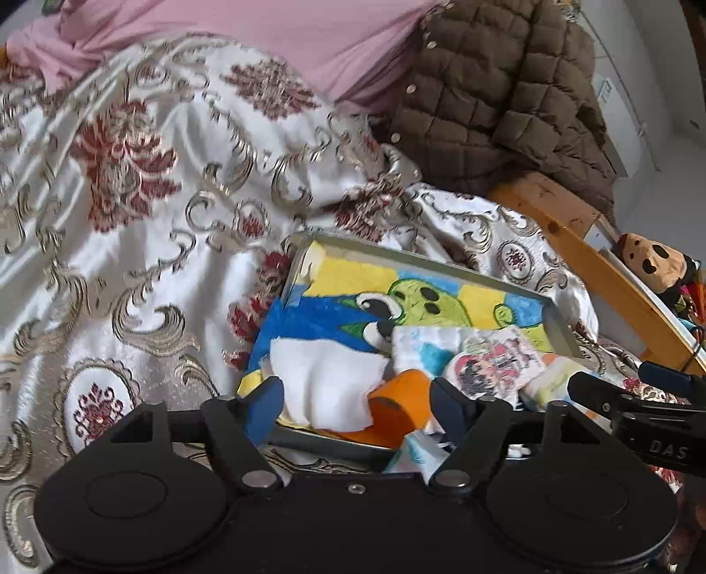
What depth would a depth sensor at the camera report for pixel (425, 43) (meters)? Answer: Approximately 0.619 m.
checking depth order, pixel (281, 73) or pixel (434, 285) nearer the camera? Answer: Pixel (434, 285).
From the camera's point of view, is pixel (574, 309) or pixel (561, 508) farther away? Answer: Pixel (574, 309).
